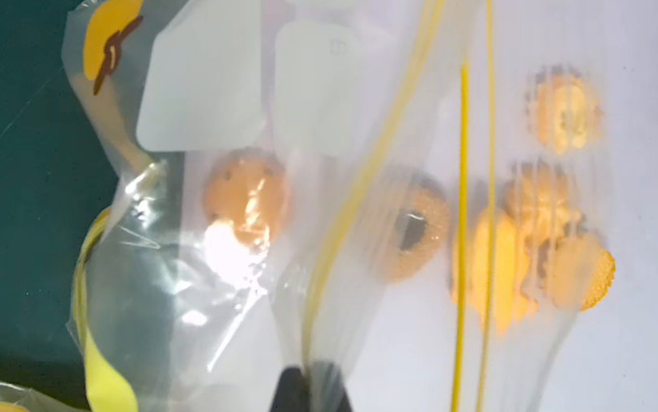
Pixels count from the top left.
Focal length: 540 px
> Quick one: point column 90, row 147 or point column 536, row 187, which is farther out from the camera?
point column 536, row 187
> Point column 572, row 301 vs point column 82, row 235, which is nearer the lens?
point column 82, row 235
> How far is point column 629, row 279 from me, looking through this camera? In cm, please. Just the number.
31.2
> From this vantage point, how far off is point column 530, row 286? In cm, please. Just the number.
30.7
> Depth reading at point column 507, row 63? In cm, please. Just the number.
28.4
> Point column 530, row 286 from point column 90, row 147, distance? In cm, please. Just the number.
23.6
